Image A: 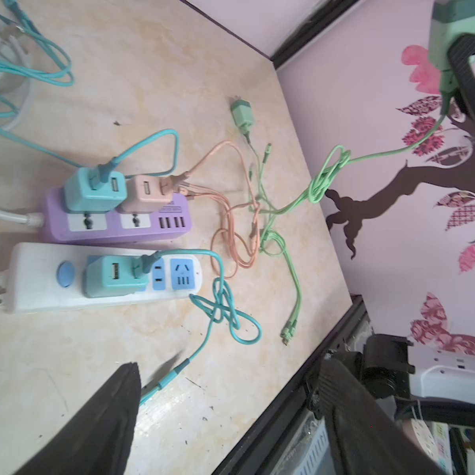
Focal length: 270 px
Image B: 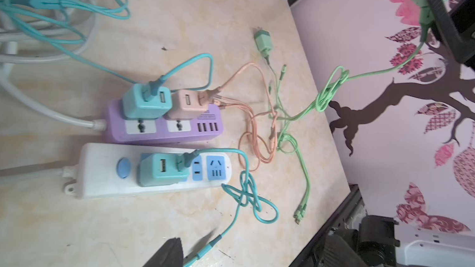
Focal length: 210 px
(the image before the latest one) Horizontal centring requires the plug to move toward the right.
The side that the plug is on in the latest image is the left.
